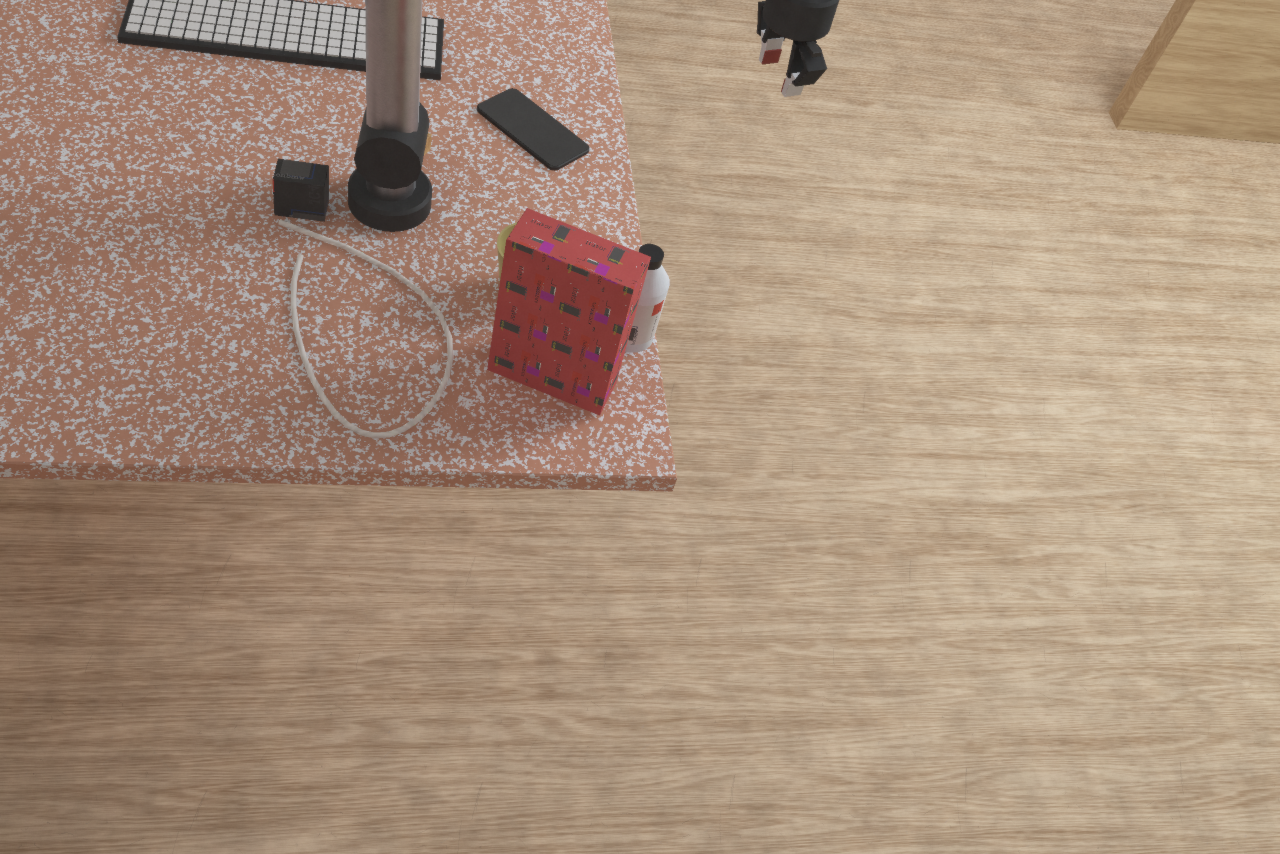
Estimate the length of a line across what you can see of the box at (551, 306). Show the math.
Real size ≈ 15.3 cm
Edges: (499, 286), (628, 337)
Apparent size = √((628 - 499)² + (337 - 286)²) = 139 px
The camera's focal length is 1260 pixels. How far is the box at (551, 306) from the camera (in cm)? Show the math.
Distance = focal length × real size / apparent size = 1260 × 15.3 / 139 = 138.7 cm
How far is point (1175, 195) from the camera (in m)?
2.992
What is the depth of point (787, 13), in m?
1.358
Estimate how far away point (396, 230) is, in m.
1.592
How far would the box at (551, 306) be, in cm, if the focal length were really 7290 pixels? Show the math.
Distance = focal length × real size / apparent size = 7290 × 15.3 / 139 = 802.4 cm
